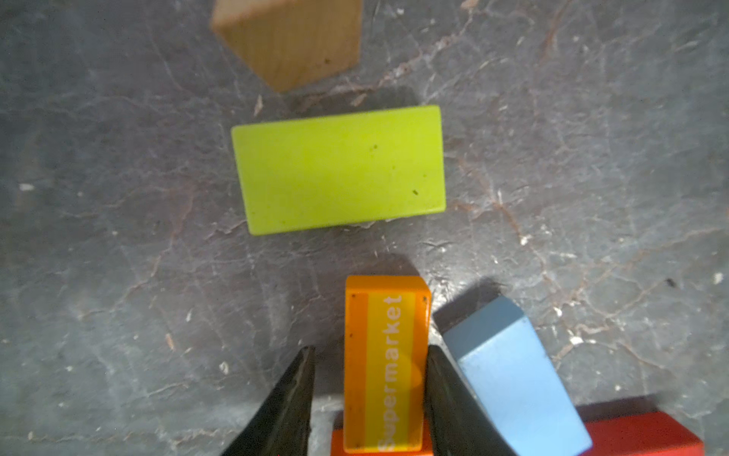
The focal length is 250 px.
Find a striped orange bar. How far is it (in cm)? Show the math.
Position in the image: (388, 301)
Edge pixels: (344, 363), (424, 365)
Span in the image = √((424 − 344)² + (365 − 363)²) = 80 px
Real span ≈ 2.7 cm
Distance = focal length × real span ÷ span in the image = 250 × 2.7 ÷ 80 = 8.4 cm
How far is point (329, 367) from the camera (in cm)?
10.0
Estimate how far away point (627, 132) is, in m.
0.094
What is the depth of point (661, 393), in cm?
11.4
